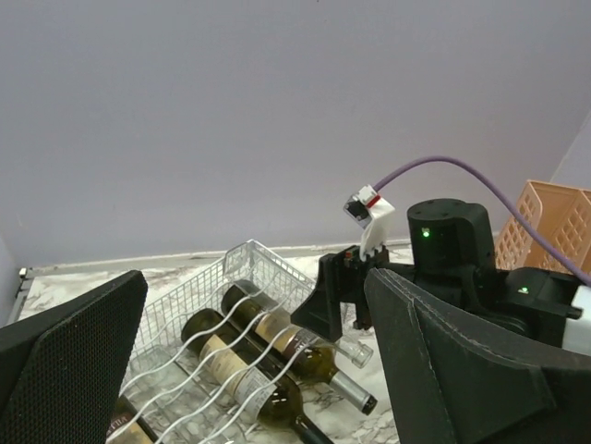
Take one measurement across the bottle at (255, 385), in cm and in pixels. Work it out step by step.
Real size ≈ 6.9 cm
Opposite edges: (240, 403), (274, 365)
Size in pixels = √((274 − 240)² + (403 − 365)²) = 51 px
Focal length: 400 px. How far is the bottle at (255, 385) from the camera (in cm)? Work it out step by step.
Distance from the camera = focal length × real size ÷ size in pixels = 400 × 6.9 ÷ 51 = 54.1 cm
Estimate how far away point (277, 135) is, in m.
0.731
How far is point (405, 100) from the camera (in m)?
0.734
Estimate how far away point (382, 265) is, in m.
0.454
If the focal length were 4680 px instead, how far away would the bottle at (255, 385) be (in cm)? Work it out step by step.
Distance from the camera = focal length × real size ÷ size in pixels = 4680 × 6.9 ÷ 51 = 633.2 cm
